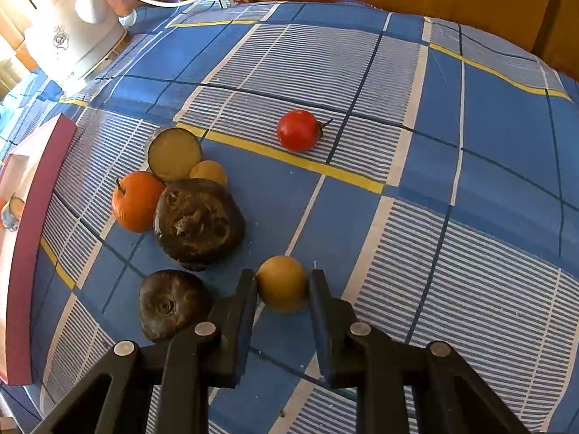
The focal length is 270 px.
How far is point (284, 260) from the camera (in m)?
0.12
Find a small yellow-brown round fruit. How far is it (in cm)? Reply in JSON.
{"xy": [282, 281], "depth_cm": 11.5}
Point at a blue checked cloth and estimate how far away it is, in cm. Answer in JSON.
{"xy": [484, 172], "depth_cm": 13.2}
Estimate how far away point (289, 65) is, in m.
0.20
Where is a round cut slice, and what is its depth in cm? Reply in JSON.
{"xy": [174, 154], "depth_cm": 15.5}
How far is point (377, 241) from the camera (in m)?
0.13
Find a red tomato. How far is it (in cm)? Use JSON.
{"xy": [297, 130], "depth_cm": 15.2}
